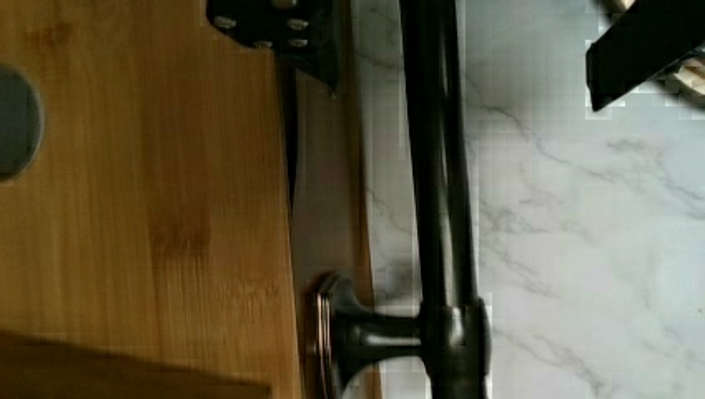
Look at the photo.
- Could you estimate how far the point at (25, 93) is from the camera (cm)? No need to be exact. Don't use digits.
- eighteen centimetres
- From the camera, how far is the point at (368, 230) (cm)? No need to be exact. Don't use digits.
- twenty-nine centimetres
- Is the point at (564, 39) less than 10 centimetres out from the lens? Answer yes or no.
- no
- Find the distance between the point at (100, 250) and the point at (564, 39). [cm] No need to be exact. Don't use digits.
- twenty-three centimetres
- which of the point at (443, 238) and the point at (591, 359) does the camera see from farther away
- the point at (591, 359)
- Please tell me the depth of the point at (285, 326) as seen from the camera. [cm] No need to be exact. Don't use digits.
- sixteen centimetres
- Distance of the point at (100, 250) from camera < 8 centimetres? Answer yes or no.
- no
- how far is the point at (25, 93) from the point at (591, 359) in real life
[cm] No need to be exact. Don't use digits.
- twenty-eight centimetres
